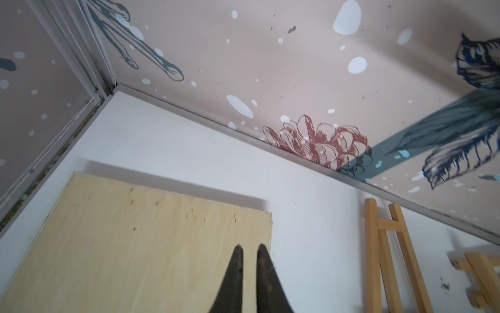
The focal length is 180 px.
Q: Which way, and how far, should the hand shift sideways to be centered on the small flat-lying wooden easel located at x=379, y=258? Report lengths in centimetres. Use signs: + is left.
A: -26.6
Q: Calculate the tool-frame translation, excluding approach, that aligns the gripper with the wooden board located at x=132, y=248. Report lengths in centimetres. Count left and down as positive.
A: [15.6, 12.5]
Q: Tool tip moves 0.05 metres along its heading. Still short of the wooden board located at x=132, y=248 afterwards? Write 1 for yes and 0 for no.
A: 1
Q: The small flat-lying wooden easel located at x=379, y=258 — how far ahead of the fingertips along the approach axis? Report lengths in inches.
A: 6.6
